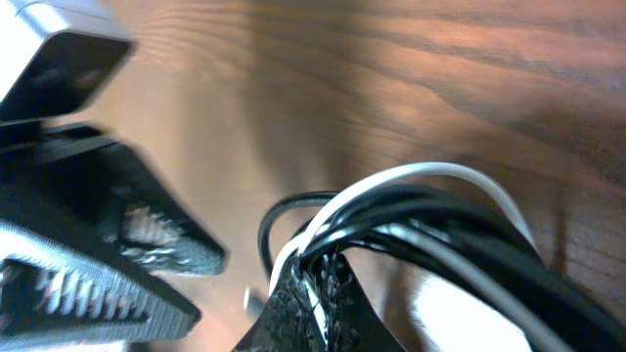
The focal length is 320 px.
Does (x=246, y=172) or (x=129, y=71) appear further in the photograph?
(x=129, y=71)

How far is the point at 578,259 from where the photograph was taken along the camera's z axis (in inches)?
3.35

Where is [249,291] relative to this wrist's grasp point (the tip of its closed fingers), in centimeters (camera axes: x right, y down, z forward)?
(-4.3, 4.9, 13.2)

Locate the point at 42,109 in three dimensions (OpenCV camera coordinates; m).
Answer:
(-0.101, -0.025, 0.119)

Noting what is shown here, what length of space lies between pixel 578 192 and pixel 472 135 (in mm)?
34

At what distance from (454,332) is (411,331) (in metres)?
0.018

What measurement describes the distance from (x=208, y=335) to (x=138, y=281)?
0.205m

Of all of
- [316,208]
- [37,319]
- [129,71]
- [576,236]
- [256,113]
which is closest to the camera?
[576,236]

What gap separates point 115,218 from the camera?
0.157 metres

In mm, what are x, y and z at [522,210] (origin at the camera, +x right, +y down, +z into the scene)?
(64, 11, 95)

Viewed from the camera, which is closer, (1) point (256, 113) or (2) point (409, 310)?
(2) point (409, 310)

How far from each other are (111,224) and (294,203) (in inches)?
3.74

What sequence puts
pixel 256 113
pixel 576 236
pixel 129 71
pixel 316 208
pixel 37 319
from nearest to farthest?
pixel 576 236, pixel 37 319, pixel 316 208, pixel 256 113, pixel 129 71

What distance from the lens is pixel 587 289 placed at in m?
0.083

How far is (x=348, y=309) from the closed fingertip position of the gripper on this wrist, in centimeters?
3.3

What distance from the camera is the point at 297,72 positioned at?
0.612 feet

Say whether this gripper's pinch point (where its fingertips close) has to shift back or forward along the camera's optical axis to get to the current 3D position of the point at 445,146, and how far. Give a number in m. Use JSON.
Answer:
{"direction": "forward", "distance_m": 0.020}

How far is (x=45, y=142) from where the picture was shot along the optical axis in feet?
0.463

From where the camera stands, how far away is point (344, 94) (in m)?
0.156

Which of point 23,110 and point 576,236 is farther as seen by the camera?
point 23,110

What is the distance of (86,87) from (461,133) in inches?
5.78

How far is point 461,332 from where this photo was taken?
0.109m

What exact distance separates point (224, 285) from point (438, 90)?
22.2cm

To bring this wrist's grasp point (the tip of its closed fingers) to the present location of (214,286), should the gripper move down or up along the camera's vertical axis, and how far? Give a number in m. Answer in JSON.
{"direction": "down", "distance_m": 0.063}

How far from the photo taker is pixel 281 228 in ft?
0.645

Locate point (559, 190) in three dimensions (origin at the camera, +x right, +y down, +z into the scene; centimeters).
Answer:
(7.0, 0.4, 8.8)

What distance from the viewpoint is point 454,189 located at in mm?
112
